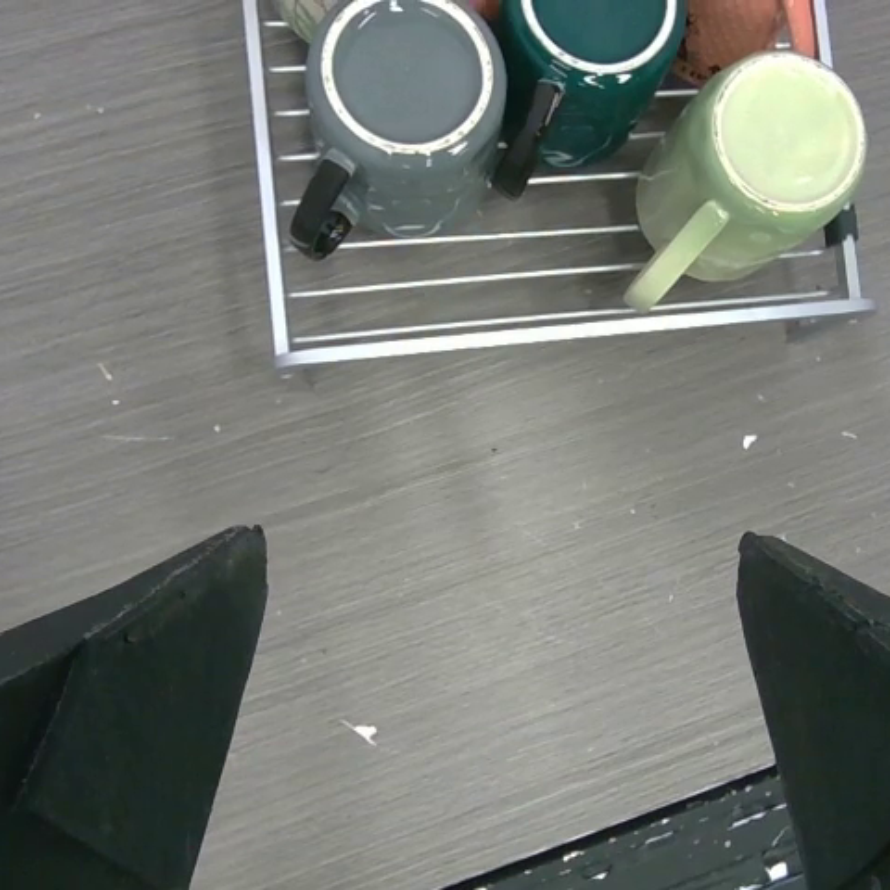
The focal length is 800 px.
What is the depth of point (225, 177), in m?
0.449
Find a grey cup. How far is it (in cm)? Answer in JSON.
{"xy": [406, 82], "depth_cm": 33.1}
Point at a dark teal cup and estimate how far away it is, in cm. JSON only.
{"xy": [586, 47], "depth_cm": 34.3}
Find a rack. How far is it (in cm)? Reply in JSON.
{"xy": [510, 282], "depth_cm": 46.8}
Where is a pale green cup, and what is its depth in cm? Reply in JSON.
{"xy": [751, 177], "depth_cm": 34.6}
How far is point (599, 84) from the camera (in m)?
0.346
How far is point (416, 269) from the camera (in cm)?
46.0
